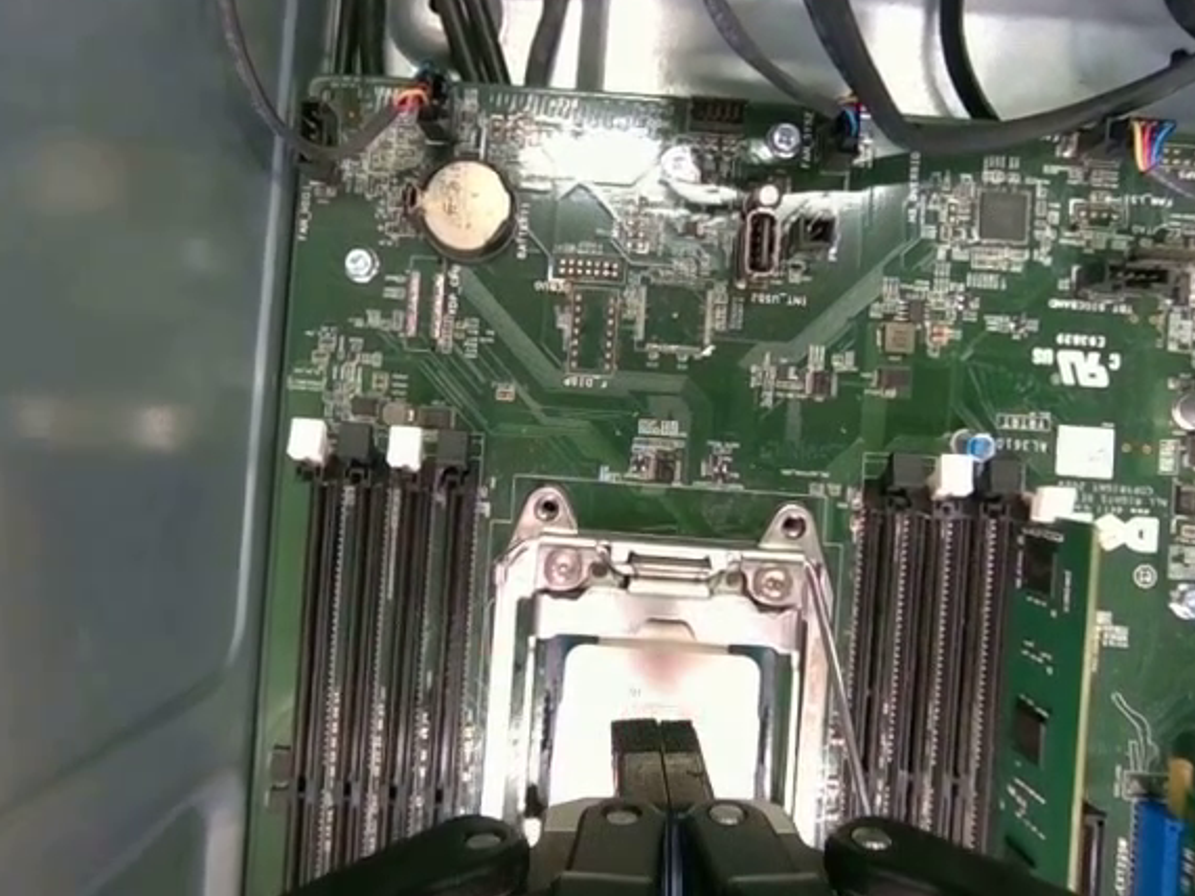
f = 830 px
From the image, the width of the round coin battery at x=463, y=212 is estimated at 2.0 cm.
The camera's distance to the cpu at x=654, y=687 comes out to 18.0 cm.
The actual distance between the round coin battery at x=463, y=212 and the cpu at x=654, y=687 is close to 11.2 cm.
